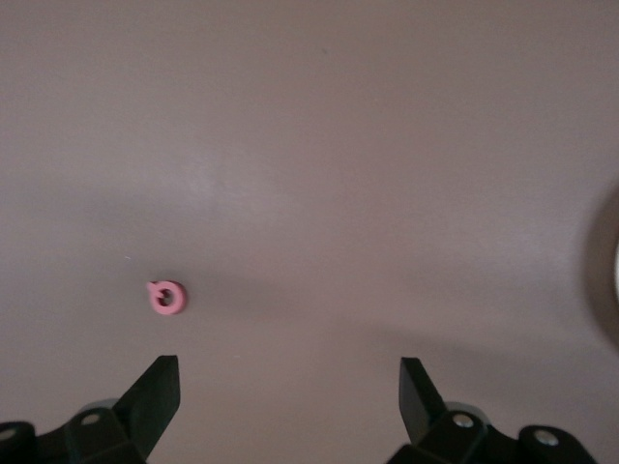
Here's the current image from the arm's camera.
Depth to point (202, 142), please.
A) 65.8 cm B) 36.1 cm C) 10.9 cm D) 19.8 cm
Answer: B
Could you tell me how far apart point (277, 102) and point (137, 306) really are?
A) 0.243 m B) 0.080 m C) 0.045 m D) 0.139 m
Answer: A
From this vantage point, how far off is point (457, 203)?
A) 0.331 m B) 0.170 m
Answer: A
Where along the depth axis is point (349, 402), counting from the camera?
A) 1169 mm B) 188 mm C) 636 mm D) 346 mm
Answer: D
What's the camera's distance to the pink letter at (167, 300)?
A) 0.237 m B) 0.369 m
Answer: B
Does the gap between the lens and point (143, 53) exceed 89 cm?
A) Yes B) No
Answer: B
